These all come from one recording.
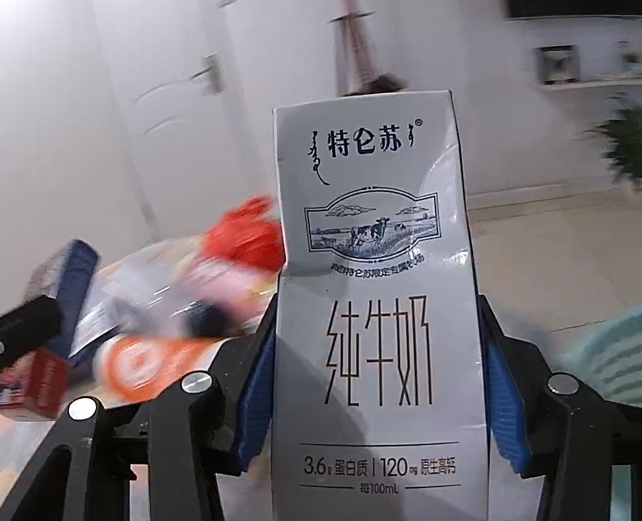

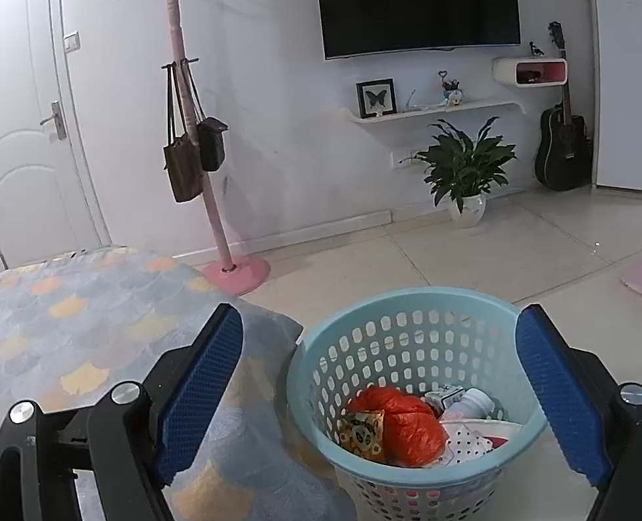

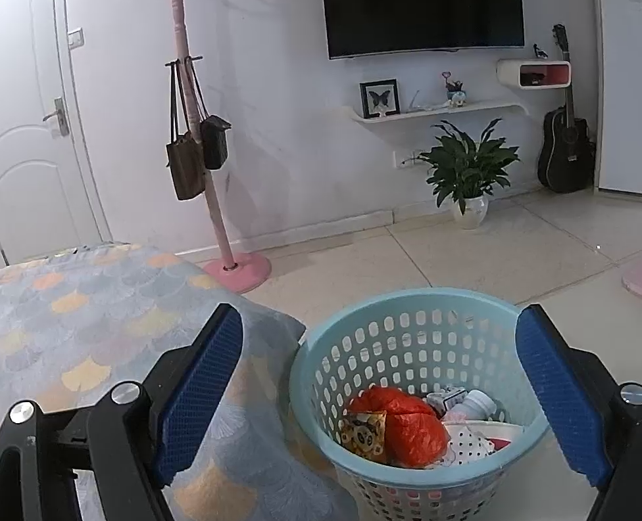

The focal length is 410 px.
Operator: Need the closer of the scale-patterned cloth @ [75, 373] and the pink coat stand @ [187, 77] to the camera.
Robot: scale-patterned cloth
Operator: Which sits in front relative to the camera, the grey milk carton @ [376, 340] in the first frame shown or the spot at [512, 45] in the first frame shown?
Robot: grey milk carton @ [376, 340] in the first frame shown
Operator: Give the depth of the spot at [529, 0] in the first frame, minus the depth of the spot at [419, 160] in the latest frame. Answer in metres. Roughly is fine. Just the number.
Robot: -0.8
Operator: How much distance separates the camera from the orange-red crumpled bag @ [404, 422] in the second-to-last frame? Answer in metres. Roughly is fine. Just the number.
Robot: 0.4
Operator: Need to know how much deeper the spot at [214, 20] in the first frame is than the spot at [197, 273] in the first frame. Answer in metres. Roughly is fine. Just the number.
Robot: 1.3
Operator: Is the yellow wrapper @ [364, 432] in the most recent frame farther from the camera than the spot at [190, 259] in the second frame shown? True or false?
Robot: False.
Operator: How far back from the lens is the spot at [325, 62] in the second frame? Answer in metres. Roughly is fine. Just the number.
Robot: 1.7
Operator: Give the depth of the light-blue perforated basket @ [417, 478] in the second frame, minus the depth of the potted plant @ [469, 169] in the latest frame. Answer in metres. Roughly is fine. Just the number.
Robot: -1.4
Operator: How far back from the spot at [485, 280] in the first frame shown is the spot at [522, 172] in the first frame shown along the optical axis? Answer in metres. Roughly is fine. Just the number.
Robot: 0.3
